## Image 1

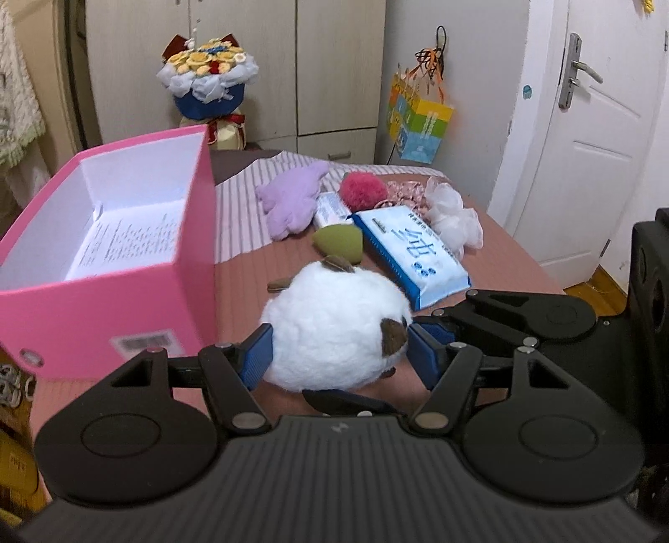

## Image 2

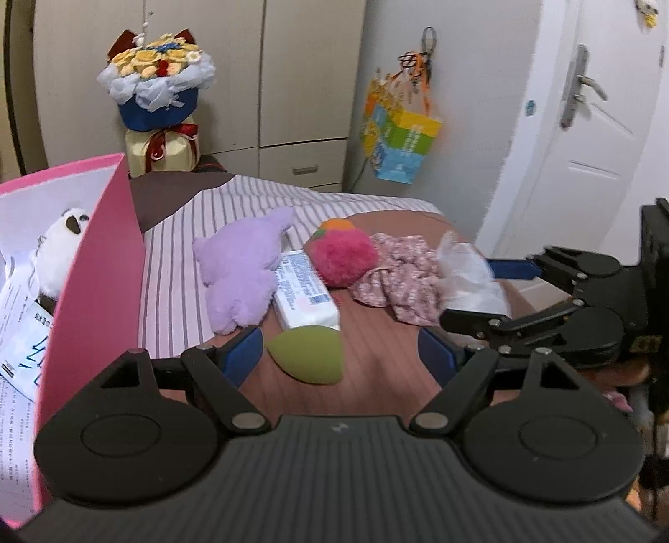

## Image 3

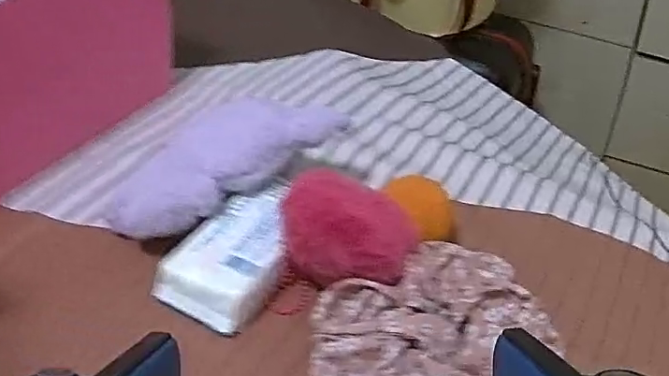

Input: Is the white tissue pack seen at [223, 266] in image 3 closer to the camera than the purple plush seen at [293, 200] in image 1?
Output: yep
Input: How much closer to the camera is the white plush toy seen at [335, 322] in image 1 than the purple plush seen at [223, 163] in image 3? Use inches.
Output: 7.1 inches
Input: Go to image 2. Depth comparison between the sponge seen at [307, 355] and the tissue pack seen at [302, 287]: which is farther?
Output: the tissue pack
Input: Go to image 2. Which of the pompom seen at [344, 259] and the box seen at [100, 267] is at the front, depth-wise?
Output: the box
